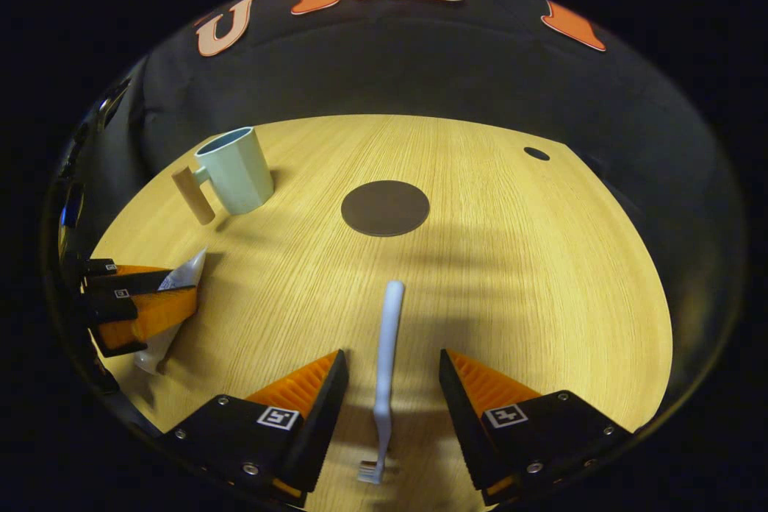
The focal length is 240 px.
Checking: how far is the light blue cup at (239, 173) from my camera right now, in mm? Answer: 197 mm
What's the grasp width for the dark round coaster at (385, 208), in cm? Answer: 9.0 cm
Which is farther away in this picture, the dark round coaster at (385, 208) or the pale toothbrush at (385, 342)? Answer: the dark round coaster
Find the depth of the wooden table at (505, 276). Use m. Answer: 0.181 m
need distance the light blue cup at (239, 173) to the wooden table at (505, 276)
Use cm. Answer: 28.1 cm
